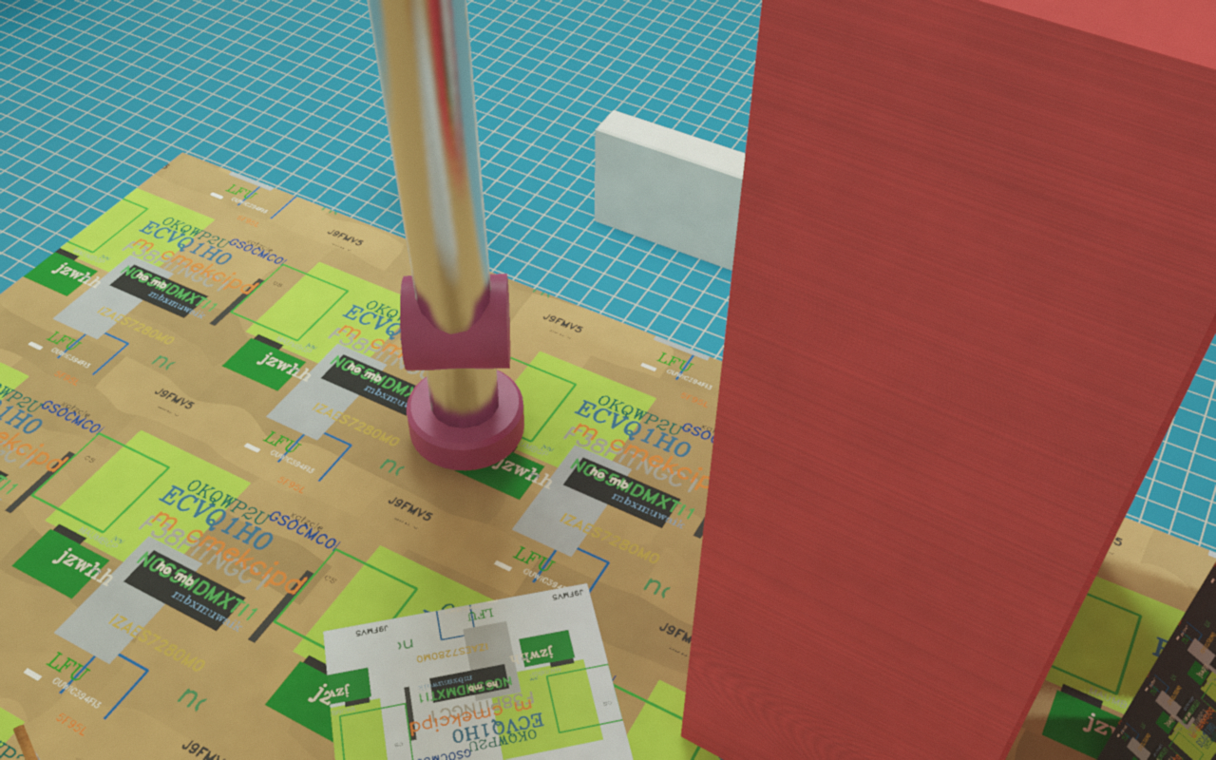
Measured point to point, the surface at x=709, y=705 and the surface at x=366, y=684 are 264 millimeters apart.
When the surface at x=1093, y=119 and the surface at x=739, y=743 are compared by distance to the camera, the closer is the surface at x=1093, y=119.
The distance separating the surface at x=739, y=743 and the surface at x=1093, y=119 is roughly 569 millimeters.
The distance from the camera to the surface at x=332, y=733 is 955 millimeters.
The surface at x=709, y=705 is at a depth of 906 millimeters.
Along the camera's viewing axis, the surface at x=1001, y=168 is 512 millimeters out.
The camera is separated from the surface at x=366, y=684 by 983 millimeters.
